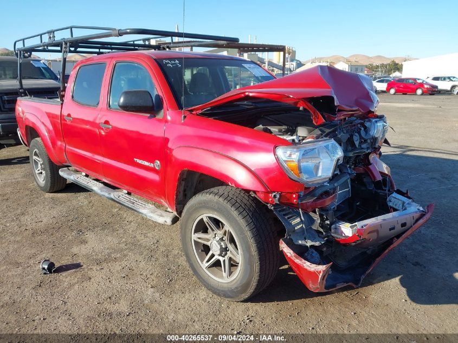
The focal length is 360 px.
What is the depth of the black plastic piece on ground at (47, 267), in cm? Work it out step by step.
Endpoints: (39, 266), (55, 266)
Physical size ≈ 14.7 cm
Size in pixels = 55 - 39 = 16 px
Depth = focal length * physical size / size in pixels = 360 * 14.7 / 16 = 330.8 cm
